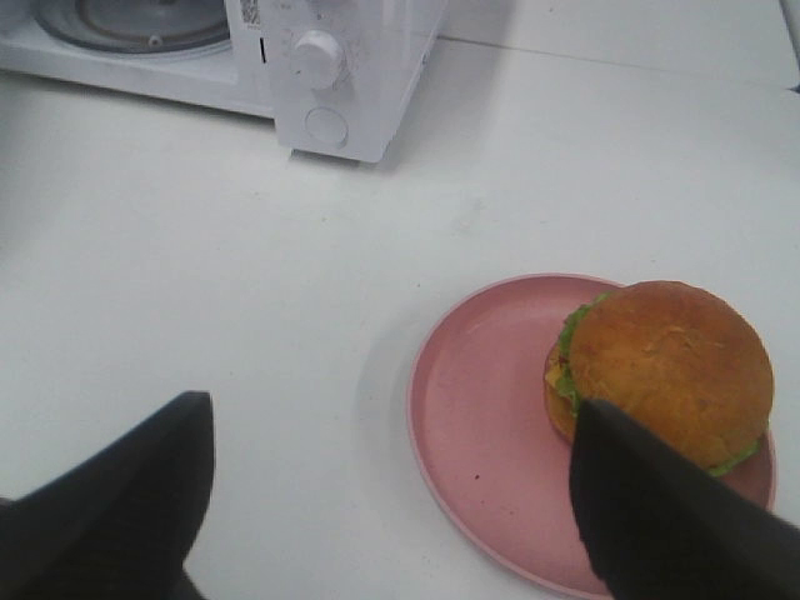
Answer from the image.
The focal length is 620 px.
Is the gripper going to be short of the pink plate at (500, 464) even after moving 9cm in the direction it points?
Yes

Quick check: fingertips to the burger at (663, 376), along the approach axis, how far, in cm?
Still 15.0cm.

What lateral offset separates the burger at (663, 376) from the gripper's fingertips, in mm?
Close to 124mm to the right.

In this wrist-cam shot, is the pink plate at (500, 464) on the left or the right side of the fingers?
Easy: right.

